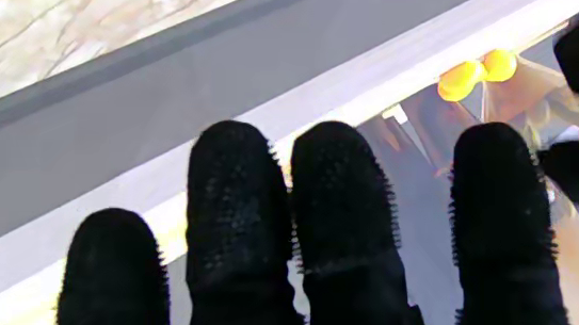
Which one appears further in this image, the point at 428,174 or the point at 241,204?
the point at 428,174

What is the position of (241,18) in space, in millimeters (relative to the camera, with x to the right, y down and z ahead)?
(-35, -115, 497)

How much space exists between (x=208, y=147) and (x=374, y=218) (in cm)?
3.2

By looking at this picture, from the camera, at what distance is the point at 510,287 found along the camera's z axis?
9.3cm

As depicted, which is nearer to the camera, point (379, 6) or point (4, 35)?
point (4, 35)

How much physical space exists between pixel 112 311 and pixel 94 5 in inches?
12.48

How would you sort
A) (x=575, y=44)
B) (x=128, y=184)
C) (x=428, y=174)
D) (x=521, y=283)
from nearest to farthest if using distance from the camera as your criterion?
(x=521, y=283) < (x=575, y=44) < (x=128, y=184) < (x=428, y=174)

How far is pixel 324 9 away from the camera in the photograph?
20.43 inches

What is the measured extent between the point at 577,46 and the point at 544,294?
99 mm

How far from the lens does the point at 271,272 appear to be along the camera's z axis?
9.7cm

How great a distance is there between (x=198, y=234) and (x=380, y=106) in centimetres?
40.6

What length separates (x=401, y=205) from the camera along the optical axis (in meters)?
0.460

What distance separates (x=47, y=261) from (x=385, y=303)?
35.0 cm

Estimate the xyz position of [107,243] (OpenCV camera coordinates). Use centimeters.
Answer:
(-3.0, 1.4, 10.5)

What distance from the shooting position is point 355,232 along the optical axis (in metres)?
0.096

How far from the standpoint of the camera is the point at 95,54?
45.1cm

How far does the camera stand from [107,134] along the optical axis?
43.9 centimetres

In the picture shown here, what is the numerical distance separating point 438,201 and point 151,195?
222 mm

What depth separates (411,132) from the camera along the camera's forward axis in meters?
0.488

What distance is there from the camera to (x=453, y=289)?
0.443 m

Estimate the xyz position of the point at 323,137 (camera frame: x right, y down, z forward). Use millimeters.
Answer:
(6, -4, 102)

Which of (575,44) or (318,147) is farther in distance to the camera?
(575,44)

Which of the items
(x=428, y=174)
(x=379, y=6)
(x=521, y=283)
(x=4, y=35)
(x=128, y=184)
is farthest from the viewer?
(x=379, y=6)
